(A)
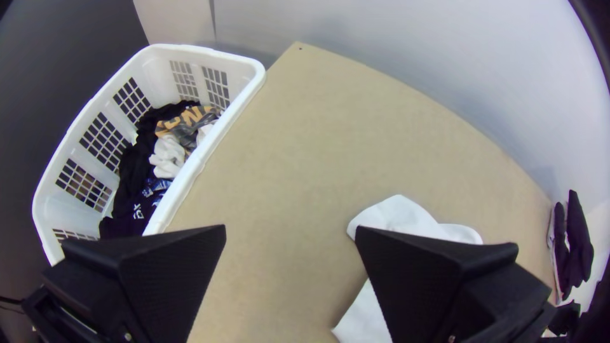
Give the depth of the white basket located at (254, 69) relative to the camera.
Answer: 375 mm
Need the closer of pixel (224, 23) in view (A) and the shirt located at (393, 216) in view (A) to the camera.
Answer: the shirt located at (393, 216) in view (A)
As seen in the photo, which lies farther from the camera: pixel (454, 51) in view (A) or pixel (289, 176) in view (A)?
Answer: pixel (454, 51) in view (A)
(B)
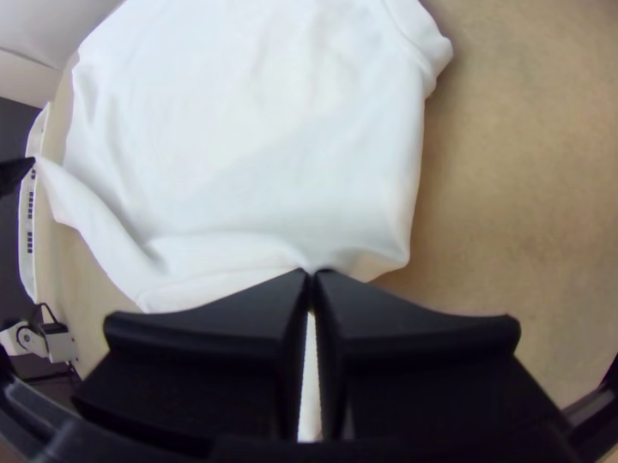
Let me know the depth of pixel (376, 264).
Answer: 148 mm
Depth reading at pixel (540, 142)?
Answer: 119 mm
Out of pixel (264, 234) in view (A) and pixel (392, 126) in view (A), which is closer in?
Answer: pixel (264, 234) in view (A)
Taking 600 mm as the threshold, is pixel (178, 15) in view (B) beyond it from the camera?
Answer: no
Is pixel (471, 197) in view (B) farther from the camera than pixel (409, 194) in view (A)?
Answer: no
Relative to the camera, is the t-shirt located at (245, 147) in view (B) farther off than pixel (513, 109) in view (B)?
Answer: yes
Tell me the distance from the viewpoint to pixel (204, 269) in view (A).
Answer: 82 mm
